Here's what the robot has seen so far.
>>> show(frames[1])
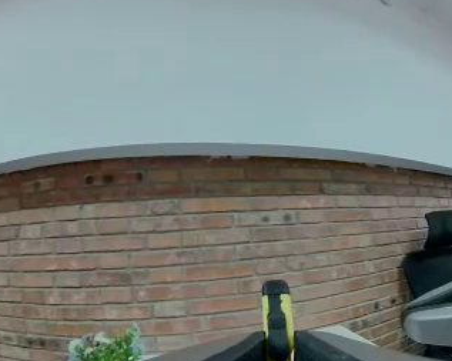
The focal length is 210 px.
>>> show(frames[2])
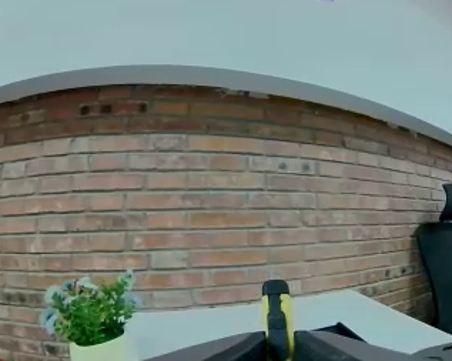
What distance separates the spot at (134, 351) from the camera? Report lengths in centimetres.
35.1
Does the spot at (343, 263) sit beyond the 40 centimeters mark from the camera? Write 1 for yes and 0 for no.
1
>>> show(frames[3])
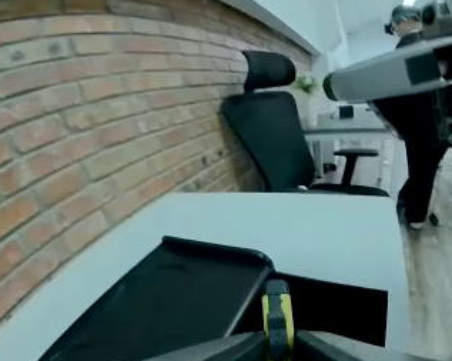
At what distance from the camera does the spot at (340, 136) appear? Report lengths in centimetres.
111.7
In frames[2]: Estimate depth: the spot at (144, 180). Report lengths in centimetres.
67.0
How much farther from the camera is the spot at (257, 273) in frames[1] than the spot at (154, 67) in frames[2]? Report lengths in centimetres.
11.6
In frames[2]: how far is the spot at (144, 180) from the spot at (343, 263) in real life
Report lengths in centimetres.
73.5
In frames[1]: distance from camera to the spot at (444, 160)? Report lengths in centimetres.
77.4
